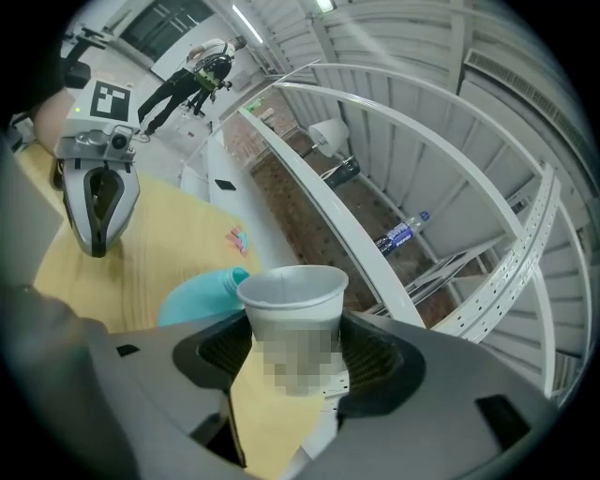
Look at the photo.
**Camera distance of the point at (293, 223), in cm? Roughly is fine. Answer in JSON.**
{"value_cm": 119}

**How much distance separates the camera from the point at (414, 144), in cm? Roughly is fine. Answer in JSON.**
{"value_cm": 38}

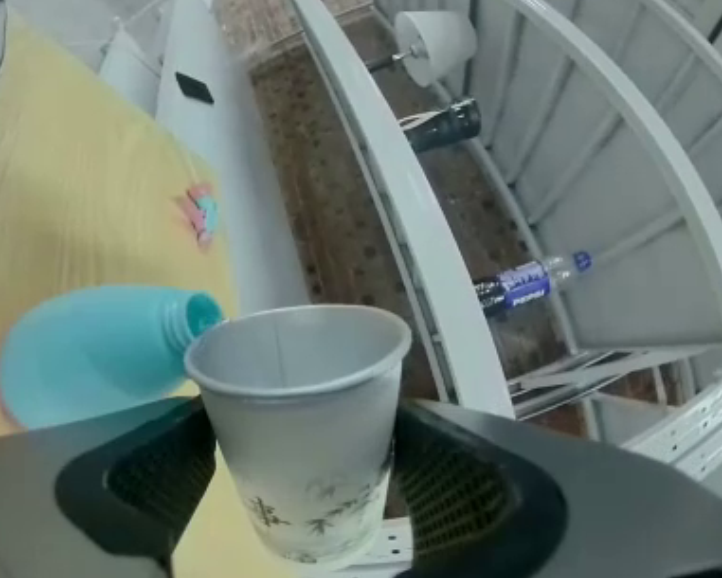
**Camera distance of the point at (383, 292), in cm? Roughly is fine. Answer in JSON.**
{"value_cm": 100}

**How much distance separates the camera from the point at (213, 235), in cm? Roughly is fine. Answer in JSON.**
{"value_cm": 34}

